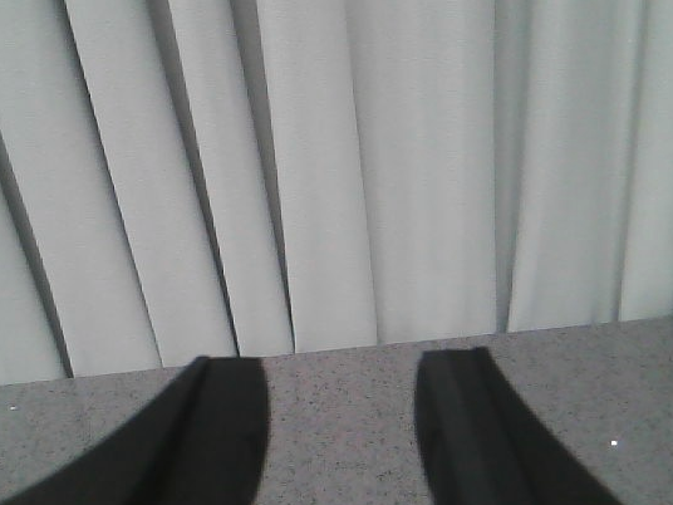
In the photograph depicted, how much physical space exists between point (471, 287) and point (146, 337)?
0.346m

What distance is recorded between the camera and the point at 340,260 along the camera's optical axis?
0.632 metres

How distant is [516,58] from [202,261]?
362 mm

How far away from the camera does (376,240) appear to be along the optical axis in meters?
0.651

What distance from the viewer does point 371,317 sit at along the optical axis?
2.191 feet

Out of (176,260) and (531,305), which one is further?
(531,305)

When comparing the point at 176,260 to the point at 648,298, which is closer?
the point at 176,260

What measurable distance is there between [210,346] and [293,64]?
30.6cm

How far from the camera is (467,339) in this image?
67.6 cm

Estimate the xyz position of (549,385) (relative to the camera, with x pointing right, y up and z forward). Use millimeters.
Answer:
(204, -127, 597)

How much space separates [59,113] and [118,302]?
0.631 ft

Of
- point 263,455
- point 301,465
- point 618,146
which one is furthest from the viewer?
point 618,146

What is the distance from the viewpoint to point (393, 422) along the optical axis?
0.565 metres

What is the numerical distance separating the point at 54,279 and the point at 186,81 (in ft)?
0.792

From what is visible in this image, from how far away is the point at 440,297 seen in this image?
66.5cm

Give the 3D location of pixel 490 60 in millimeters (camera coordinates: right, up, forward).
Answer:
(143, 178, 570)

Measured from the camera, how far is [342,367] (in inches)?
25.47

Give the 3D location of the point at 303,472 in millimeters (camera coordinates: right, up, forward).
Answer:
(-27, -182, 518)

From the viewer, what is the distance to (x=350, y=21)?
0.560 meters

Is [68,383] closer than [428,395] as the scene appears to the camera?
No

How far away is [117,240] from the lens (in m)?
0.601

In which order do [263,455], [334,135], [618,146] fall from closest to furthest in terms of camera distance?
[263,455] → [334,135] → [618,146]

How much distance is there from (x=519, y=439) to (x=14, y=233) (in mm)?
622
